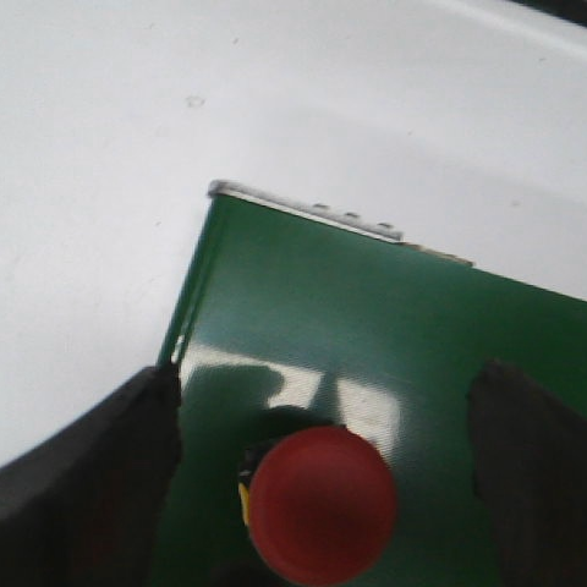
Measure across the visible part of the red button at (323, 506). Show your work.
Real size: about 3.6 cm
Edges: (250, 506), (395, 506)
Size in pixels = 395 - 250 = 145 px
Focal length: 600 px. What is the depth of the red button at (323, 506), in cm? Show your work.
Distance = focal length * real size / size in pixels = 600 * 3.6 / 145 = 14.9 cm
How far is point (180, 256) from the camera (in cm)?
29.2
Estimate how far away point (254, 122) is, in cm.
31.1
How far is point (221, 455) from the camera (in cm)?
21.7
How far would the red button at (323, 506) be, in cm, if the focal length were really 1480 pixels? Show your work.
Distance = focal length * real size / size in pixels = 1480 * 3.6 / 145 = 36.7 cm
